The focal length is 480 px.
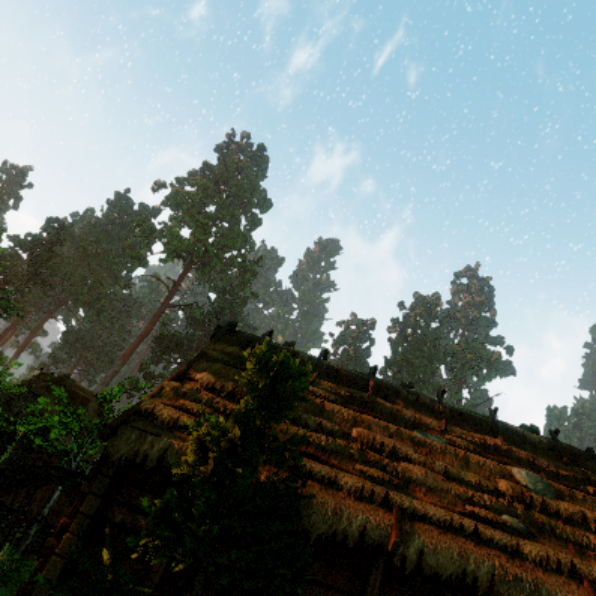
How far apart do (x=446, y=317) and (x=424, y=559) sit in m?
72.1

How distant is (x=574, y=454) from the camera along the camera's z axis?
14.1m

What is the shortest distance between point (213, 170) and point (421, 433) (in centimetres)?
6402

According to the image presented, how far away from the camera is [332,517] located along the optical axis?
9.90 metres

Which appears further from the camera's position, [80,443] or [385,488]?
[80,443]

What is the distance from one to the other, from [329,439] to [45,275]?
67.2 meters

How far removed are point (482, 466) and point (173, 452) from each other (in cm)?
770

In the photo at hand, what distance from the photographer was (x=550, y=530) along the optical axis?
10902 millimetres

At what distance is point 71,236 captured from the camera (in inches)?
2581

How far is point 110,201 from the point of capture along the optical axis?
76571mm

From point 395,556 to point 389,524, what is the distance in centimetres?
55

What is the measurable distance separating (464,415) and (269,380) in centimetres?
830

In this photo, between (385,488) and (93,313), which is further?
(93,313)

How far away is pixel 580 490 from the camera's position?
12.6m

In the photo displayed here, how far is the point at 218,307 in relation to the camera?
225 feet

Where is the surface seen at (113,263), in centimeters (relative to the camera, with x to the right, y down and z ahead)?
(-2627, -520, 7164)

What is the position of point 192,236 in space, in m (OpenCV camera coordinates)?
(-13.31, -8.08, 62.85)

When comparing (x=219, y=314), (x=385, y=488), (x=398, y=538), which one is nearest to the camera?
(x=398, y=538)

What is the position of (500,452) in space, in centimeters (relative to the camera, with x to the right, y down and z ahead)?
(572, 432, 1340)

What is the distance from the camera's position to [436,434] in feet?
44.4

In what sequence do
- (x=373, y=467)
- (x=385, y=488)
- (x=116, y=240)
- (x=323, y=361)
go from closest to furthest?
1. (x=385, y=488)
2. (x=373, y=467)
3. (x=323, y=361)
4. (x=116, y=240)

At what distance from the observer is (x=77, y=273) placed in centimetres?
7217

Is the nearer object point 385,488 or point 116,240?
point 385,488
